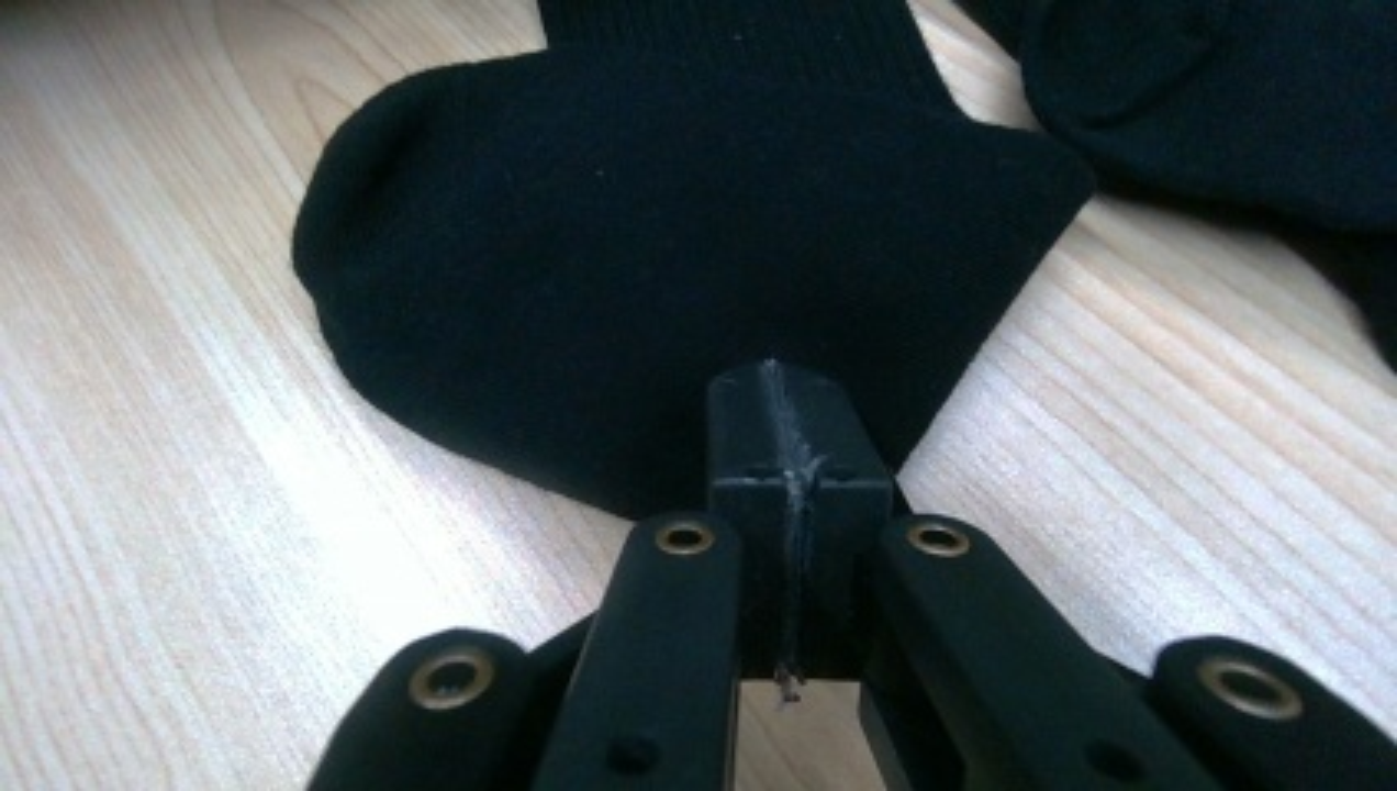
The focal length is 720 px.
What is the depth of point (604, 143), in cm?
11.5
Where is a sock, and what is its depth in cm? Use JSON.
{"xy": [604, 222], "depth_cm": 11.1}
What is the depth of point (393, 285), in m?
0.108
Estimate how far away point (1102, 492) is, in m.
0.111
